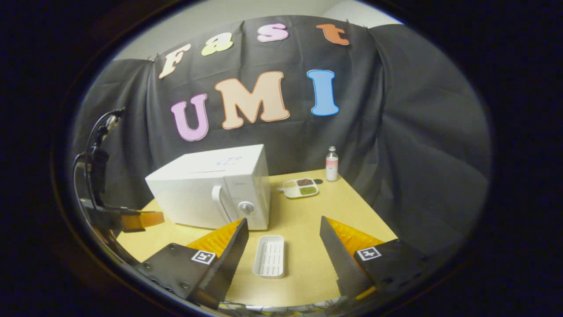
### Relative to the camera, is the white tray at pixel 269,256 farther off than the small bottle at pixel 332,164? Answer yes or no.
No.

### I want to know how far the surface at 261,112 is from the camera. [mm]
661 millimeters.

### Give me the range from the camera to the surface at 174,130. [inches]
24.8 inches.

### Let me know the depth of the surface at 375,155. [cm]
77.6 centimeters.

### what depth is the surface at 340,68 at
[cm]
56.5 centimeters.

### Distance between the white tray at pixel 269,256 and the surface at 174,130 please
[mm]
848 millimeters.

